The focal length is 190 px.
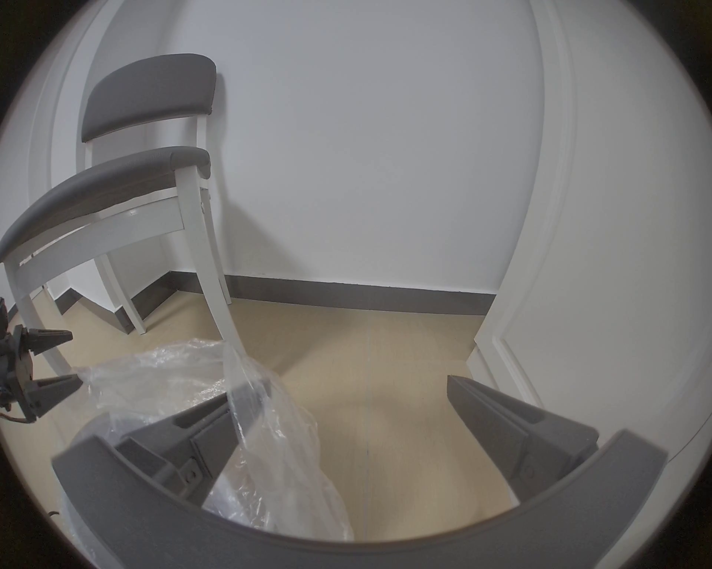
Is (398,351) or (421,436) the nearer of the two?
(421,436)

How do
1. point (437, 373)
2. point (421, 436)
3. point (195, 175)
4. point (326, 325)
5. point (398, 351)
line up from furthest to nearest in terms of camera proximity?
point (326, 325) > point (398, 351) > point (437, 373) > point (421, 436) > point (195, 175)

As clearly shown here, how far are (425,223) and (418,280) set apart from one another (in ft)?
0.565

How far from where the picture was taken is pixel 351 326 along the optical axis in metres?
0.556

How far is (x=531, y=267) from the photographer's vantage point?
9.65 inches

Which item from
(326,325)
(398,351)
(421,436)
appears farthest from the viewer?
(326,325)

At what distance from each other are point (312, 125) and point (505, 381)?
67.8 centimetres

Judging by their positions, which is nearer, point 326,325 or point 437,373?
point 437,373

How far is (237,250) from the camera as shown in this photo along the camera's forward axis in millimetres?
543

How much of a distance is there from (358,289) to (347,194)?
0.276 meters

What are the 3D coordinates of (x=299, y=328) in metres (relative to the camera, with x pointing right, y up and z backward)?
(-0.165, -0.128, -0.532)

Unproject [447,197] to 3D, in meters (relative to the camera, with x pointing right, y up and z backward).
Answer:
(0.234, 0.223, -0.439)

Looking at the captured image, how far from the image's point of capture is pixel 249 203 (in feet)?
1.542

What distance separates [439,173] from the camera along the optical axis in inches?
16.20

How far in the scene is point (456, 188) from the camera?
42.6 cm

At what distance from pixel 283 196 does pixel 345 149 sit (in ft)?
0.651

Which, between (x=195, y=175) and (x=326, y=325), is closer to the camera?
(x=195, y=175)

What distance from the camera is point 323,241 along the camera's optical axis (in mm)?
520

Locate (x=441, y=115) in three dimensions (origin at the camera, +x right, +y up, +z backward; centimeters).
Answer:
(20.1, 39.8, -33.6)

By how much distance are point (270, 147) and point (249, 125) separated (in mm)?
92

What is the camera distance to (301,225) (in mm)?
499

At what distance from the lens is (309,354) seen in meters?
0.456

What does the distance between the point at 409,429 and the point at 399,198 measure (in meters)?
0.516
